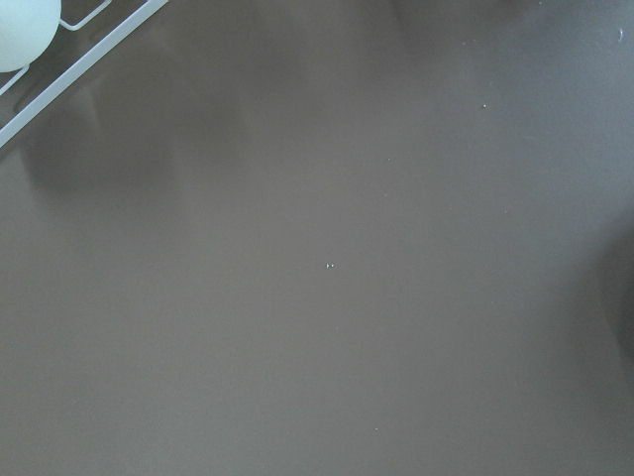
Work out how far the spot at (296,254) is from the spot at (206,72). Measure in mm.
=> 163 millimetres
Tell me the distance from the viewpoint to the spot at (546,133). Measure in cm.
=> 36.1 centimetres
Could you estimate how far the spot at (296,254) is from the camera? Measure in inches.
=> 14.3 inches
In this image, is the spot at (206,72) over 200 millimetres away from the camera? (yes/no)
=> yes
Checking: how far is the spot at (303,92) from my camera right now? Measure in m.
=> 0.368 metres
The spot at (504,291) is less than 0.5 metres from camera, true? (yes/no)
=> yes
